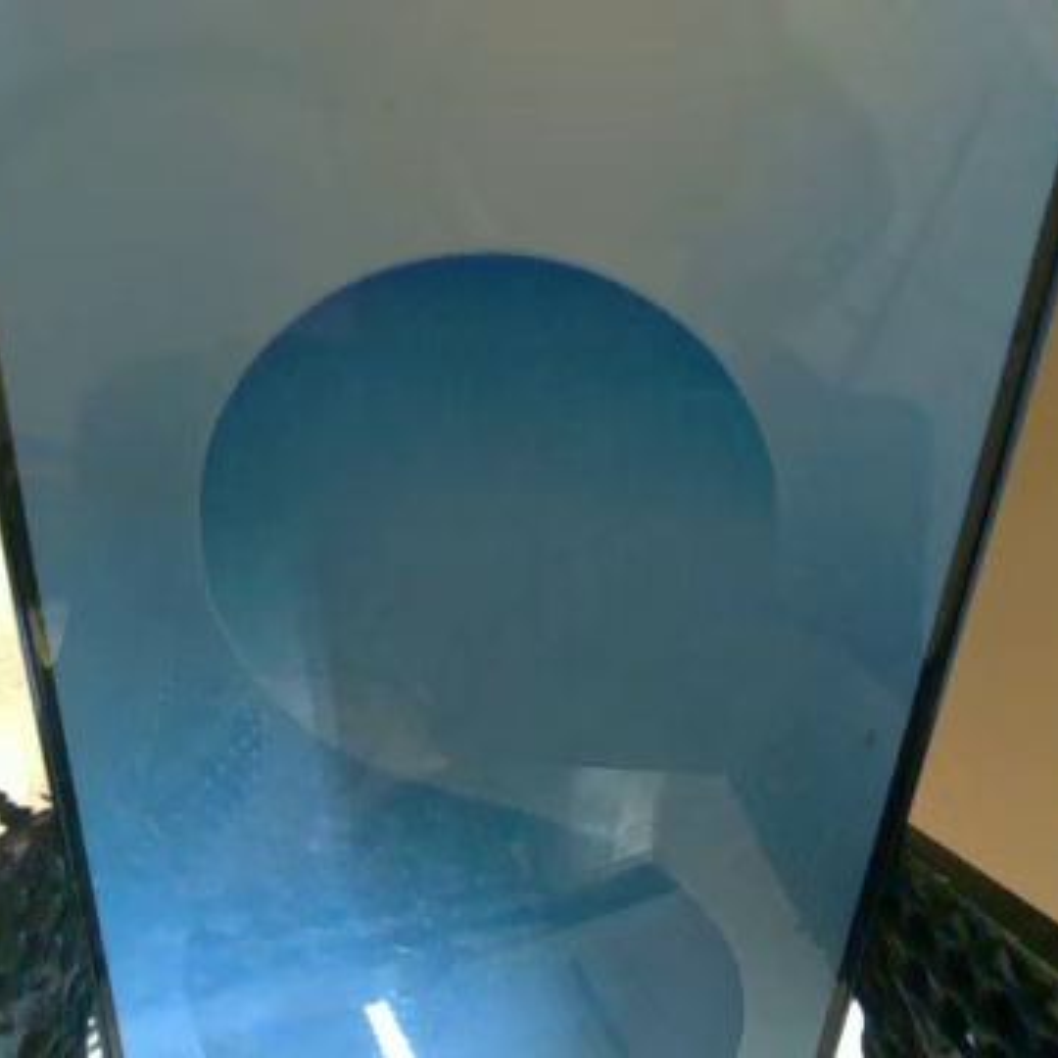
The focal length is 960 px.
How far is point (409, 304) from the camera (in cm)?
6.9
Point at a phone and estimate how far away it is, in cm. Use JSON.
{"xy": [504, 310], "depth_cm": 6.9}
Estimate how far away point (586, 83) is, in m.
0.064
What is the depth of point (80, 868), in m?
0.085
